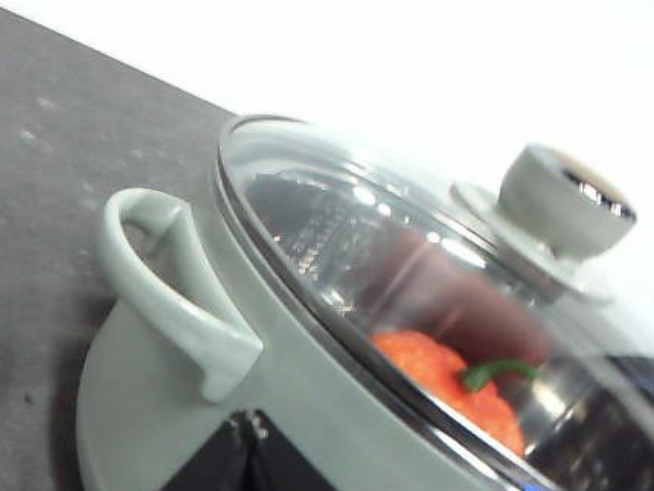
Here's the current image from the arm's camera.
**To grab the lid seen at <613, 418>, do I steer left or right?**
right

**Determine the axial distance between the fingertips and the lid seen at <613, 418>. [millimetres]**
155mm

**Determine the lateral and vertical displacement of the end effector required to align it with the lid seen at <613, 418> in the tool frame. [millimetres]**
right by 162mm, then down by 88mm

